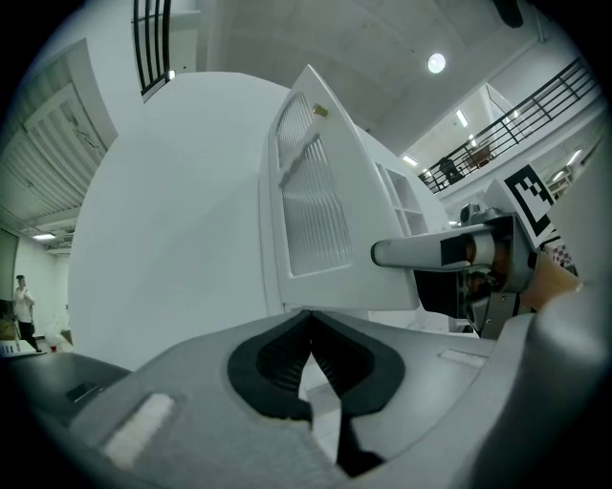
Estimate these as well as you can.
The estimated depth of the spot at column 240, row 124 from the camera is 67.3 cm.
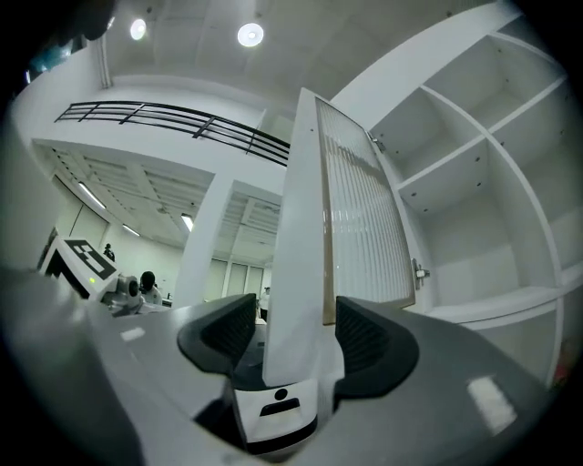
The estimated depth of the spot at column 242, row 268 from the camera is 615.4 cm.
